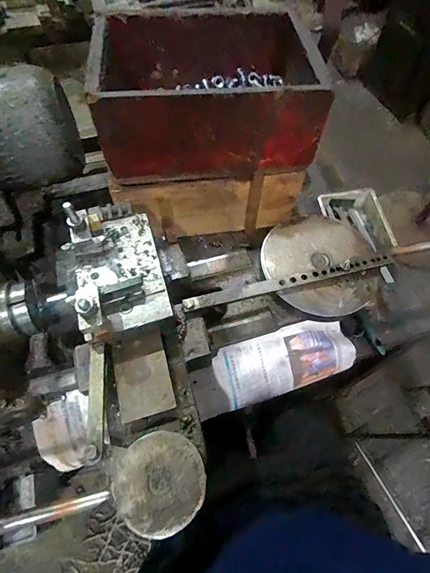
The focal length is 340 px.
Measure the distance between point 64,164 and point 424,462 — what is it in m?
1.397

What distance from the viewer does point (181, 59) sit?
63.3 centimetres

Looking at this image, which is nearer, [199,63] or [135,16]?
[135,16]

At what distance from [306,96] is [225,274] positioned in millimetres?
296

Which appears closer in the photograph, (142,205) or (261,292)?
(261,292)

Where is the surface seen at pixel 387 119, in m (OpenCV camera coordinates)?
(1.115, -1.080, 2.158)

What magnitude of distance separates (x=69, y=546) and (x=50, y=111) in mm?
1208

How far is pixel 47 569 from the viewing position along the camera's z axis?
1.055 m

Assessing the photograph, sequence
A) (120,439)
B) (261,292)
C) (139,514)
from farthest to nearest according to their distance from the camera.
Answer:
(261,292) → (120,439) → (139,514)

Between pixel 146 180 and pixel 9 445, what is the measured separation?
1.616 feet

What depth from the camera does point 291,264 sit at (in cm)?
54.2

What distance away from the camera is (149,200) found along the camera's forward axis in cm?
62.0

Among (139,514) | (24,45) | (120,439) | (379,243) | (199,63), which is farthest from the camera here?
(24,45)

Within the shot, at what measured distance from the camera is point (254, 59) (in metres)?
0.630

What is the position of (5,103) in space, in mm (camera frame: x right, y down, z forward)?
(-326, -285, 535)

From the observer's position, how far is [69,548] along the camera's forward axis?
107.1 cm

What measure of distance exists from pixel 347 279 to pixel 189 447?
1.089 ft

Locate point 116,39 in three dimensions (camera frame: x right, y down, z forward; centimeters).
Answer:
(-16.9, -42.7, 58.6)

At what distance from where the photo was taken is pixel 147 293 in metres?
0.458

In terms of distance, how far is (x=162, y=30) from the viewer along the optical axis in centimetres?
59.5

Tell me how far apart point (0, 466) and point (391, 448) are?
47.08 inches

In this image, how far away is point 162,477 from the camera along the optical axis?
0.386m

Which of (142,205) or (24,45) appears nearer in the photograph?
(142,205)
